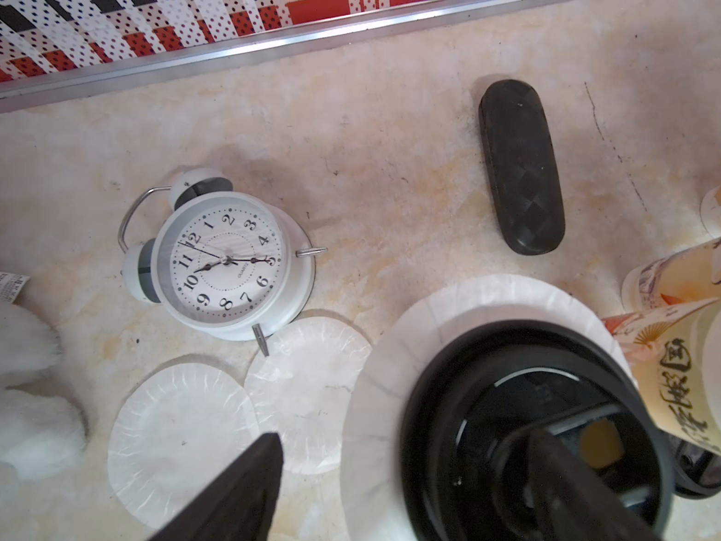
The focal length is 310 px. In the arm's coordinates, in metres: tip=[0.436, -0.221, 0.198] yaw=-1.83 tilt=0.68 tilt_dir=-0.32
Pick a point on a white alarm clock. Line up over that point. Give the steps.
White alarm clock: pixel (223, 263)
Where the gripper would land: (402, 446)
Offset right in the image ≈ -0.132 m
Offset up in the image ≈ 0.087 m
Image right, in the arm's axes = (cos(yaw), sin(yaw)) = (cos(-1.83), sin(-1.83)) = (-0.256, -0.967)
Image up, in the arm's axes = (-sin(yaw), cos(yaw)) = (0.967, -0.256)
Move = offset right × image right + offset up × image up = -0.132 × (-0.256, -0.967) + 0.087 × (0.967, -0.256) = (0.118, 0.105) m
Target = tip + move = (0.436, -0.221) + (0.118, 0.105) = (0.554, -0.116) m
Distance to move = √(0.118² + 0.105²) = 0.158 m
Already lined up (within 0.02 m)? 0.158 ≥ 0.02, so no
